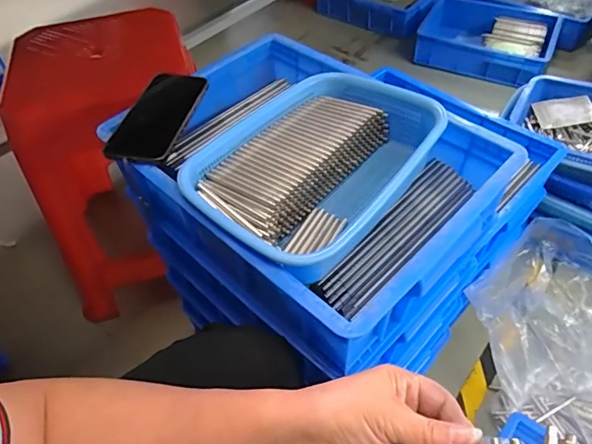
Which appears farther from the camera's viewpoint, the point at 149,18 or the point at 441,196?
the point at 149,18

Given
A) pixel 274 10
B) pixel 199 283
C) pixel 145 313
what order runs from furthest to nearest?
1. pixel 274 10
2. pixel 145 313
3. pixel 199 283

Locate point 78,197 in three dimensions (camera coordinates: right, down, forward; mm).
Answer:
(-372, -43, 779)

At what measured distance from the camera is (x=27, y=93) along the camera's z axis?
0.677 metres

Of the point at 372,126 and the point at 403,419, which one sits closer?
the point at 403,419

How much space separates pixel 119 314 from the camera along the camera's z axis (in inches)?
36.78

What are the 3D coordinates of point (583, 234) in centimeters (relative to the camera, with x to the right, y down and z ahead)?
(58.3, 2.6, 92.4)

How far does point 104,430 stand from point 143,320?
0.648 metres

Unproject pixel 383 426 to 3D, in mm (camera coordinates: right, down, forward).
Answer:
(56, 130, 291)

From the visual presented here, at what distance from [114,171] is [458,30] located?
4.125 feet

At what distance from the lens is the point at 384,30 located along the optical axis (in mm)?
1654

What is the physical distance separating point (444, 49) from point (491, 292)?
912mm

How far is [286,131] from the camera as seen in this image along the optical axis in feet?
1.851

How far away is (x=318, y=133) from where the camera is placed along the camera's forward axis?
1.837ft

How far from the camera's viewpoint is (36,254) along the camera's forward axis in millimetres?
947

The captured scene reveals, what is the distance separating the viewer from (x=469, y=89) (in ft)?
4.882

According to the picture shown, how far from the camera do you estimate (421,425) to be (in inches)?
11.47

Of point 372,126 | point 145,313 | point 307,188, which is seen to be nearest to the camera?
point 307,188

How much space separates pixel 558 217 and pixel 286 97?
64.6 centimetres

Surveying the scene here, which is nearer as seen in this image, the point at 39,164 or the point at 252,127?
the point at 252,127

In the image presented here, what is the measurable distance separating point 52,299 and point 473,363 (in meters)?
0.837

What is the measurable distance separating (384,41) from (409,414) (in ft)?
5.274

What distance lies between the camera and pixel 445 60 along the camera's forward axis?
1.477m
